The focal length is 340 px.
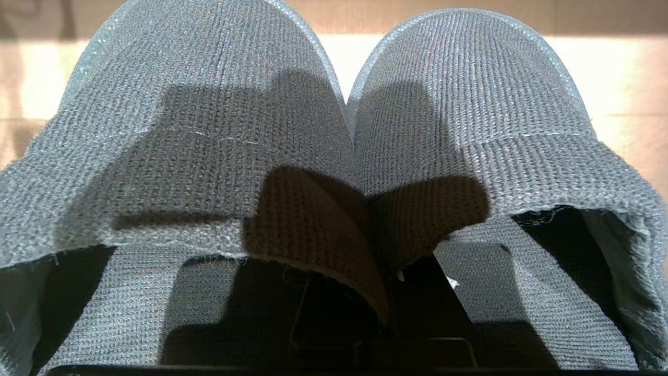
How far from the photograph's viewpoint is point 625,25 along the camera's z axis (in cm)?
51.9

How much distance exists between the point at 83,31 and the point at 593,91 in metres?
0.81

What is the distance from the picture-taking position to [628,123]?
0.54m

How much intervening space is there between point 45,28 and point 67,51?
0.153 feet

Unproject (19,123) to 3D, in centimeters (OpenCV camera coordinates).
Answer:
(-51.0, -10.5, 53.9)

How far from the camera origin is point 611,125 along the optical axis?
0.54 m

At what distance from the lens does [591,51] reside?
0.52 meters

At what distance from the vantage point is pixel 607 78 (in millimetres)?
529

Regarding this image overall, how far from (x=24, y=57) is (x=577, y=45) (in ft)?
2.86

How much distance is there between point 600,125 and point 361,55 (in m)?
0.40

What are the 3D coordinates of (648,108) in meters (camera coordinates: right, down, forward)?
(0.501, -0.129, 0.535)

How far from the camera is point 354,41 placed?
0.53 meters

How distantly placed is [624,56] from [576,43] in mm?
79

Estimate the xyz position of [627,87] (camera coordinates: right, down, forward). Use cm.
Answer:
(46.5, -16.1, 53.1)

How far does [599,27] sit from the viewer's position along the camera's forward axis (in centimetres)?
52.0

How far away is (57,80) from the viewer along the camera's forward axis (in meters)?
0.53

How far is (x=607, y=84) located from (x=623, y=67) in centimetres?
3.4

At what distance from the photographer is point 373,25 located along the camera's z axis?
522 millimetres
